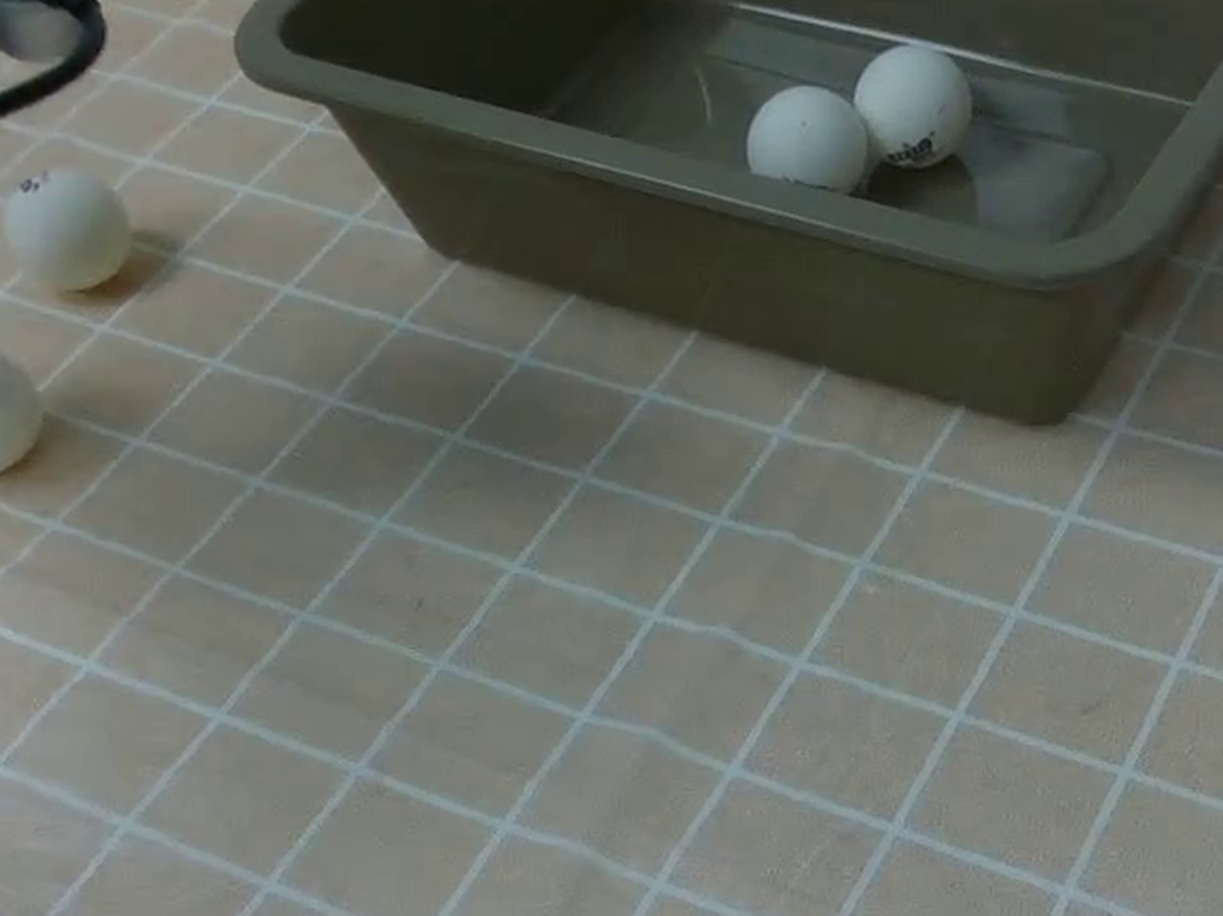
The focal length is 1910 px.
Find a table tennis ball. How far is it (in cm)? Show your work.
Position in the image: (913, 94)
Edge pixels: (893, 47), (938, 161)
Size in the image = sqrt((938 - 893)**2 + (161 - 47)**2) = 123 px
Physical size ~ 4.0 cm
Distance = focal length * physical size / size in the image = 1910 * 4.0 / 123 = 62.1 cm
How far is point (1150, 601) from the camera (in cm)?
53.3
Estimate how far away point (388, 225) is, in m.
0.67
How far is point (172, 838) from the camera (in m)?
0.51
